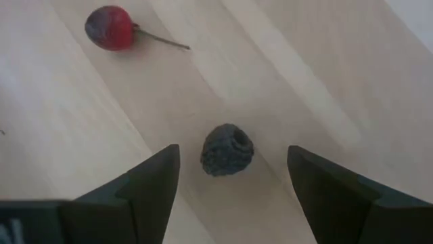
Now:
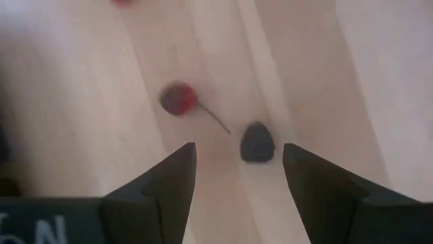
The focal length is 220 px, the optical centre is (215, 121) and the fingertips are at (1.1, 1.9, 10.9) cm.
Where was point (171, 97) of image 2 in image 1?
[96, 21]
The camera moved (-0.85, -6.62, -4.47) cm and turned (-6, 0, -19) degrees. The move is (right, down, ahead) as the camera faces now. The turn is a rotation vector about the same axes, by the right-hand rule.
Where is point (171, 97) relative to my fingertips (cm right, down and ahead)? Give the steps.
Same point in image 1: (96, 21)
Lens distortion: small
Corrected for the turn = (96, 21) rotated by (6, 0, 19) degrees = (134, -44)
Shift in y = -44 - 97 = -141 px
Pixels from centre = -44 - 121 = -165 px
Depth = (focal length × move down - pixels from centre × move ahead) / shift = (220 × (-6.62) - (-165) × (-4.47)) / (-141) = (-1456.4 - 737.55) / (-141) = -2193.95 / (-141) = 15.6 cm
Right of the camera = (x - centre x) × depth / focal length = (171 - 215) × 15.6 / 220 = -3.1 cm
Down from the camera = (y - centre y) × depth / focal length = (97 - 121) × 15.6 / 220 = -1.7 cm
From the fingertips = (right, down, depth) - fingertips = (-3.1, -1.7, 15.6) - (1.1, 1.9, 10.9) = (-4.2, -3.6, 4.7) cm
If I closed now, would that point be between the fingertips? no
